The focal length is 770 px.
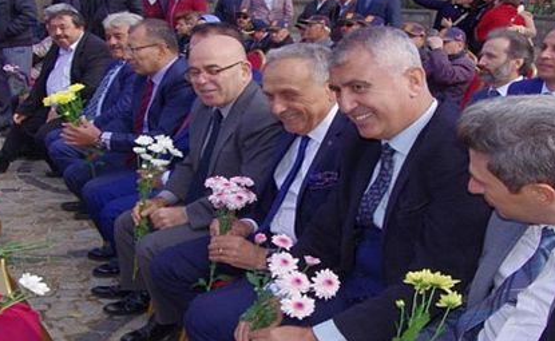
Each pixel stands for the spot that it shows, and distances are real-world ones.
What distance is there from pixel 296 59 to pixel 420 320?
170 cm

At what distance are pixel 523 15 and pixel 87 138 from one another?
6971 mm

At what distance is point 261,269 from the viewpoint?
3417mm

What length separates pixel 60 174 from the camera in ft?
23.4

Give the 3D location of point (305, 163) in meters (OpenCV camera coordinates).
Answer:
(0.13, -0.03, 3.70)

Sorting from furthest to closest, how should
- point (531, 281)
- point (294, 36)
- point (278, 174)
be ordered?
point (294, 36), point (278, 174), point (531, 281)

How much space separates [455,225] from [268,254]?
3.61 feet

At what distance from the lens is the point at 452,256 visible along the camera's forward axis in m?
2.66

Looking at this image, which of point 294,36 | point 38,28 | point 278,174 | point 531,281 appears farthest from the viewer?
point 294,36

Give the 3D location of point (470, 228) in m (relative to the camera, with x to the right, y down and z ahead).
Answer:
(0.65, 0.20, 2.68)

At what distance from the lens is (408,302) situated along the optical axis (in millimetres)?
2696

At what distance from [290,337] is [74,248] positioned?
3233 millimetres

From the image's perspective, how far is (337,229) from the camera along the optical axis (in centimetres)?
318

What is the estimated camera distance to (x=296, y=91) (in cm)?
359

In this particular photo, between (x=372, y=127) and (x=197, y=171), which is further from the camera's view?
(x=197, y=171)

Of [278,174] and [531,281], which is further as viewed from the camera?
[278,174]

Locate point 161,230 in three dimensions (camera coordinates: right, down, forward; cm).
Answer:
(-63, 33, 417)

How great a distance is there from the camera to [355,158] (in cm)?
313

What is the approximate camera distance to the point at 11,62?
935 cm

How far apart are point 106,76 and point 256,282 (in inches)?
155

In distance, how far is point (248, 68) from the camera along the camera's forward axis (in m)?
4.26

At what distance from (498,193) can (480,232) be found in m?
0.38

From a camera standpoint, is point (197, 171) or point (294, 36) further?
point (294, 36)
